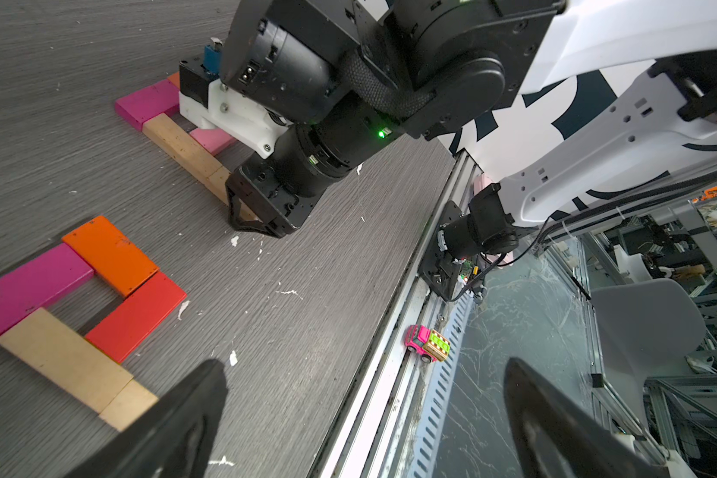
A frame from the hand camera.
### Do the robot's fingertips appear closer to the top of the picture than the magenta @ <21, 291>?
No.

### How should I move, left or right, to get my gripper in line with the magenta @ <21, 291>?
Left.

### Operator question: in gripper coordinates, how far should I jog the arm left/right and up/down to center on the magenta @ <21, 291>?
22.3 cm left, 4.2 cm down.

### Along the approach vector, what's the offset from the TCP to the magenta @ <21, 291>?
8.7 cm.

